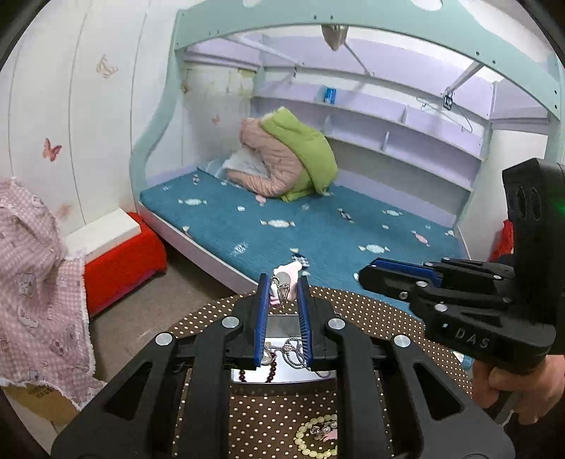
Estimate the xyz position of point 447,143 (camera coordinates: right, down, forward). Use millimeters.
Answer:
(1103, -563, 1061)

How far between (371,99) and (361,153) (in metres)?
0.436

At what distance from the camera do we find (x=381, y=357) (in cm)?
6.3

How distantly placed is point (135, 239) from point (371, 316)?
1109 millimetres

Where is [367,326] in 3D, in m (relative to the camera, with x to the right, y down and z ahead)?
(0.148, 0.172, 0.328)

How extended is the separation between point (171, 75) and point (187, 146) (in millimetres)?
547

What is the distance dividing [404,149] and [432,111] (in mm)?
379

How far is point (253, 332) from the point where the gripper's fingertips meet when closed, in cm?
5.6

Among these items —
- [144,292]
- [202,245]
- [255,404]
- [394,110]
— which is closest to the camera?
[255,404]

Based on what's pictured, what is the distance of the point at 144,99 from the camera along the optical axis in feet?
3.006

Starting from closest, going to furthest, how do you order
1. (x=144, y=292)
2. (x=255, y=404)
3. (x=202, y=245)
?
1. (x=255, y=404)
2. (x=202, y=245)
3. (x=144, y=292)

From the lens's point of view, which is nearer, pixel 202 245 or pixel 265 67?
pixel 202 245

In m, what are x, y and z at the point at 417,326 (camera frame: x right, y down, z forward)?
(0.257, 0.189, 0.324)

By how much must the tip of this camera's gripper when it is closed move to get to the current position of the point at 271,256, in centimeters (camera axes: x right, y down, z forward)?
(-4.9, 8.3, 75.6)

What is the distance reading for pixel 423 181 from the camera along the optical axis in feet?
4.337

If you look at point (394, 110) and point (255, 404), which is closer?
point (255, 404)

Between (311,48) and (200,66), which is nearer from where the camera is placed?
(200,66)

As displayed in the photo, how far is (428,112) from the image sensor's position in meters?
1.103

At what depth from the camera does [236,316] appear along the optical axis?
8.2cm

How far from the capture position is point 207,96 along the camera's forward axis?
1305 millimetres

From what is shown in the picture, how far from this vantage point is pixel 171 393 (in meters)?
0.048

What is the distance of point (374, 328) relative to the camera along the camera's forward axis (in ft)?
1.066

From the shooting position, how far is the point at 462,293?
8.8 cm

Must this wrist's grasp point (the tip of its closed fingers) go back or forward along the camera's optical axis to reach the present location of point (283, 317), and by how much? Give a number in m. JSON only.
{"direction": "forward", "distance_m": 0.129}

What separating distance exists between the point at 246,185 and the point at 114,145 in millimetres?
891

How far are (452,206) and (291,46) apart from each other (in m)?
1.812

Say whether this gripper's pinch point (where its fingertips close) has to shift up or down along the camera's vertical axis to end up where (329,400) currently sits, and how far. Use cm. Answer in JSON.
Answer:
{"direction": "down", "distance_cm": 19.7}
